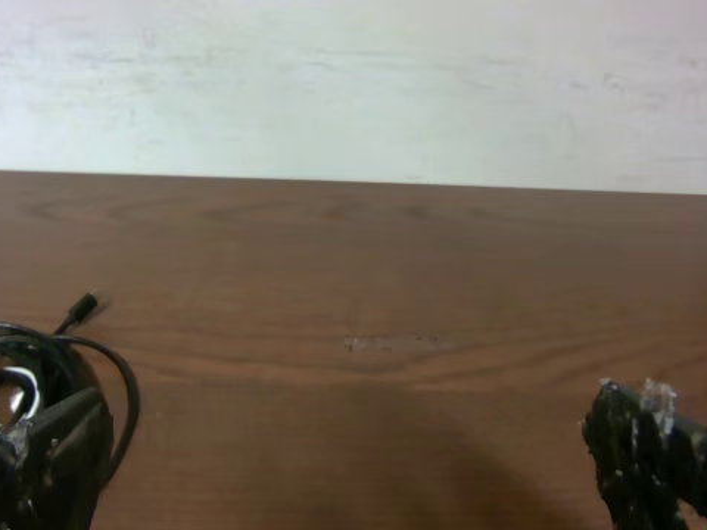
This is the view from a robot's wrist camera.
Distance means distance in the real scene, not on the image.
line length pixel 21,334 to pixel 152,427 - 130 mm
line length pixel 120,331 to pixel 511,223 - 411 mm
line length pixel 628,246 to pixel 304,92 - 394 mm
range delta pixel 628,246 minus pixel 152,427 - 220 mm
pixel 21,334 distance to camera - 329 mm
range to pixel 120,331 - 356 mm
